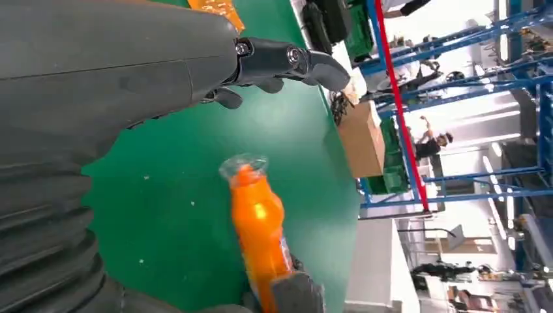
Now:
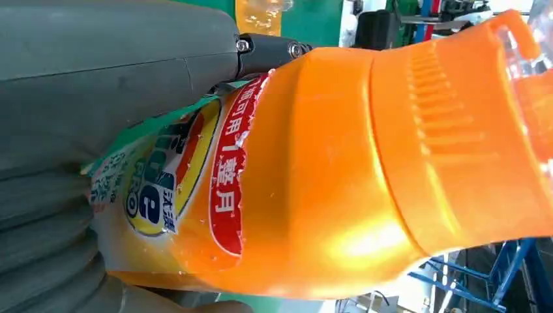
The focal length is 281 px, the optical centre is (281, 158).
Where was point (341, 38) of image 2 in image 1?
[296, 7]
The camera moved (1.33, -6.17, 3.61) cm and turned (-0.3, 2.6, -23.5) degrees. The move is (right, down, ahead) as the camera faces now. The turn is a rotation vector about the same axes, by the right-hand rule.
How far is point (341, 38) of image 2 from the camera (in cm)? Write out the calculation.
Same point in image 1: (296, 7)
Lens distortion: small
Without the rotation = (296, 7) rotated by (0.3, -2.6, 23.5) degrees = (343, 22)
Shift in y = 22 - 38 = -16 px
Pixels from centre = 22 - 158 = -136 px
Depth = (focal length * move down - pixels from centre * move ahead) / shift = (281 * (-6.17) - (-136) * 3.61) / (-16) = (-1733.77 - (-490.96)) / (-16) = -1242.81 / (-16) = 77.7 cm
